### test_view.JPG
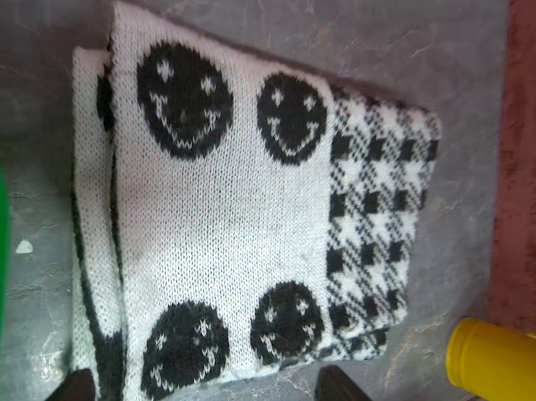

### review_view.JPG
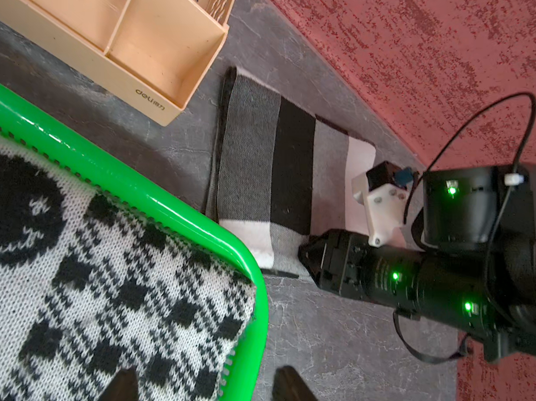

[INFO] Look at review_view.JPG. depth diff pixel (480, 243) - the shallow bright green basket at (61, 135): 92 millimeters.
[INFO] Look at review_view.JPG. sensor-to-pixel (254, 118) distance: 402 millimeters.
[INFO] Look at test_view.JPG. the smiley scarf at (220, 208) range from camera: 190 millimeters.
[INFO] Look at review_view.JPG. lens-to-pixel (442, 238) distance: 269 millimeters.
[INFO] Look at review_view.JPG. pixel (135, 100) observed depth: 282 millimeters.
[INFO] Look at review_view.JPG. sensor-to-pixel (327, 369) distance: 437 millimeters.
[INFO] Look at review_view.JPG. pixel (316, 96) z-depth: 519 millimeters.
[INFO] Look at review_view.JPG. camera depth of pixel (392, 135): 666 millimeters.
